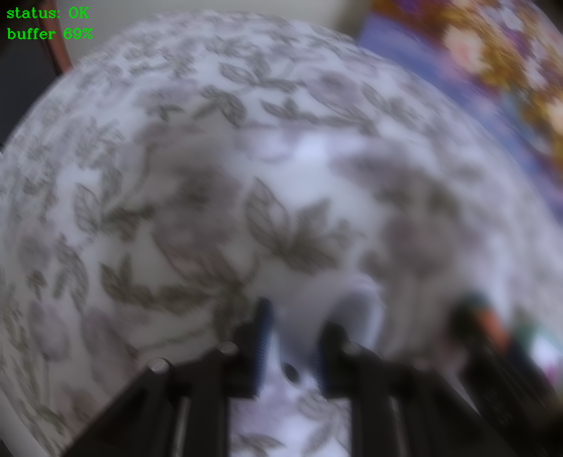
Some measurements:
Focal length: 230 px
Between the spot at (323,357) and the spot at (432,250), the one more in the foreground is the spot at (323,357).
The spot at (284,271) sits 13 cm from the camera.
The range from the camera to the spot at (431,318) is 13 cm.
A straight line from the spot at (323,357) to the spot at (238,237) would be 8 cm long.
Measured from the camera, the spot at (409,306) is 13 cm away.
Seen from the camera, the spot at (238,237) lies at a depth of 13 cm.
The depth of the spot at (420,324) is 13 cm.
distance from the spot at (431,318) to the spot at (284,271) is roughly 11 cm
